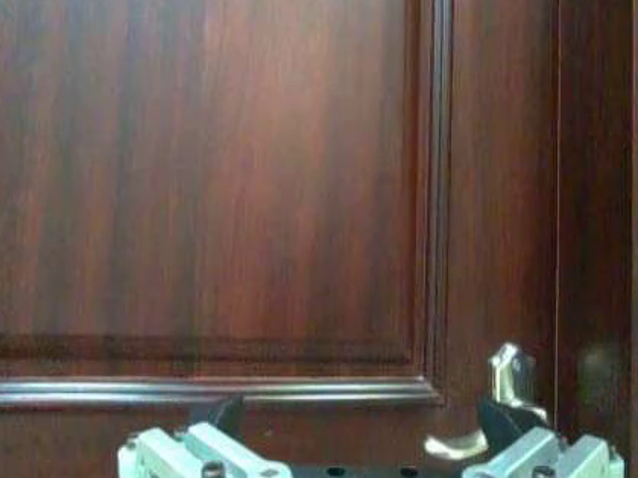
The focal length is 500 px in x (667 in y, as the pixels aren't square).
Q: How far does the surface at (420, 352) lie from the point of view of this shot in mm?
A: 451
Q: Work out how far the surface at (530, 119) is from the camera's viewpoint. Use mm.
A: 475
Q: Between the surface at (533, 163) and the surface at (368, 2), what's the distance in mm?
A: 197
Q: What's the as-the-crow-flies distance from the surface at (420, 352) to the surface at (161, 157) in mm?
A: 263
